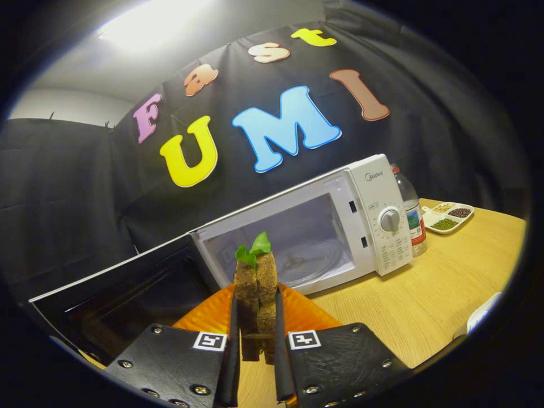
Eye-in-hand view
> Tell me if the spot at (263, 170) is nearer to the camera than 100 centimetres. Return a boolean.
true
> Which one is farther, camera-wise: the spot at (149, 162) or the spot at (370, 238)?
The spot at (149, 162) is farther.
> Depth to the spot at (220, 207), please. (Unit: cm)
It's roughly 71.0 centimetres from the lens.
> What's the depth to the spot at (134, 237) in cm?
81.2 centimetres from the camera.
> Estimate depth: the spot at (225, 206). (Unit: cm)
It's about 70.7 centimetres away.
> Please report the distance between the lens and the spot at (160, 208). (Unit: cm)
Maybe 77.1 centimetres.
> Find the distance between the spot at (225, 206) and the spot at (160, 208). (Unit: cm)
That's roughly 35.2 centimetres.
